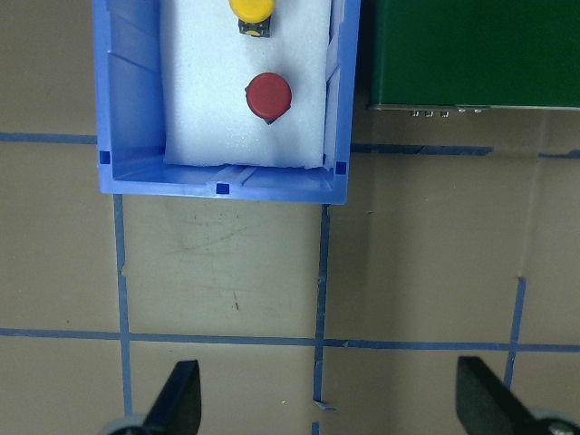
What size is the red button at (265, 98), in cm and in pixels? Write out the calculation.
Physical span ≈ 3.8 cm
Edge pixels: (253, 111), (285, 79)
Apparent span = √((285 - 253)² + (111 - 79)²) = 45 px
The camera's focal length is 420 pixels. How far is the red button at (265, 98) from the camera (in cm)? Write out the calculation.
Distance = focal length · physical span / apparent span = 420 · 3.8 / 45 = 35.5 cm
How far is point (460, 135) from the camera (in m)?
0.469
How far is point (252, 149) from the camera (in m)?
0.439
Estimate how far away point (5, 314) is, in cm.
51.2
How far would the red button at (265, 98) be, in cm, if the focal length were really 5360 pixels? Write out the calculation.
Distance = focal length · physical span / apparent span = 5360 · 3.8 / 45 = 452.6 cm
